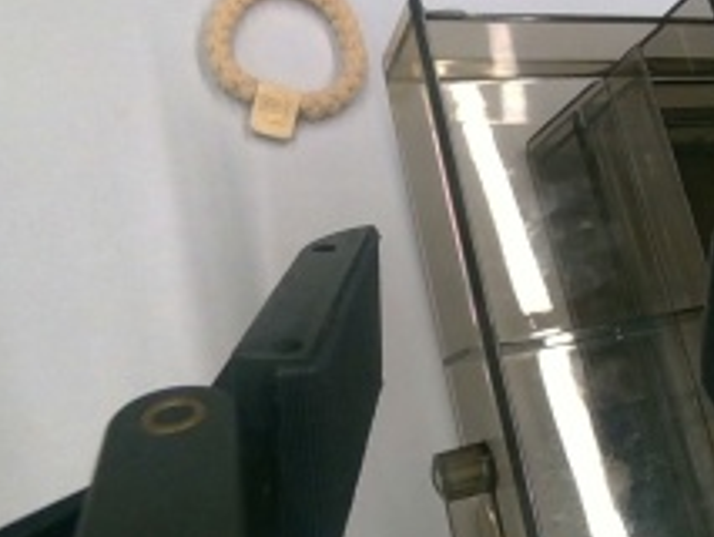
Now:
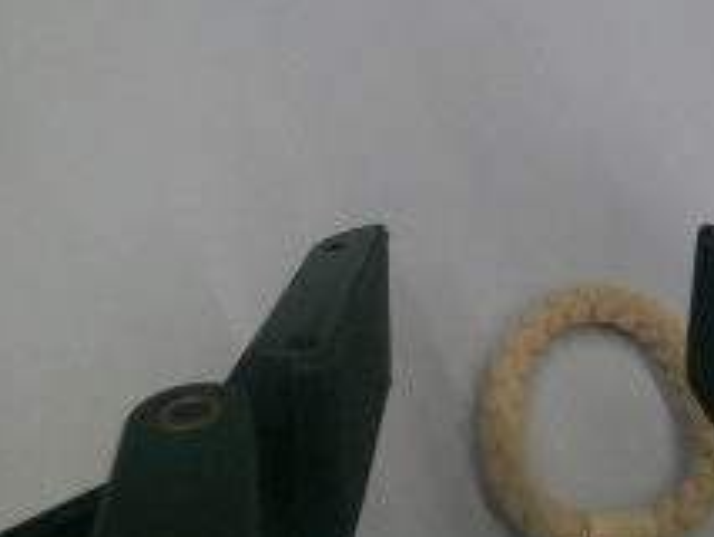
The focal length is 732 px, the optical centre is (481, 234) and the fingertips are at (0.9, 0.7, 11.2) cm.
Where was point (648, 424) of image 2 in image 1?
[316, 57]
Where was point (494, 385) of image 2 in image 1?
[211, 10]
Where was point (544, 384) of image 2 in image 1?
[247, 27]
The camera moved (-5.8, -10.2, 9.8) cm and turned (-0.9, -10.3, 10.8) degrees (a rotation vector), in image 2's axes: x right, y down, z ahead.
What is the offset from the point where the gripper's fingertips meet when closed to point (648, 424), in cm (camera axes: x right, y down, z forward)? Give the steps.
Same point in image 1: (316, 57)
Lens distortion: small
Without the rotation = (316, 57) rotated by (0.9, 10.3, -10.8) degrees = (419, 71)
Disparity in y = 71 - 424 = -353 px
Pixels from centre = 71 - 234 = -163 px
Depth = (focal length * move down - pixels from centre * move ahead) / disparity = (732 * (-10.2) - (-163) * 9.8) / (-353) = (-7466.4 - (-1597.4)) / (-353) = -5869 / (-353) = 16.6 cm
Right of the camera = (x - centre x) * depth / focal length = (648 - 481) * 16.6 / 732 = 3.8 cm
Down from the camera = (y - centre y) * depth / focal length = (424 - 234) * 16.6 / 732 = 4.3 cm
Offset = (right, down, depth) - fingertips = (3.8, 4.3, 16.6) - (0.9, 0.7, 11.2) = (2.9, 3.6, 5.4) cm
Would closing now pinch that exact spot? no
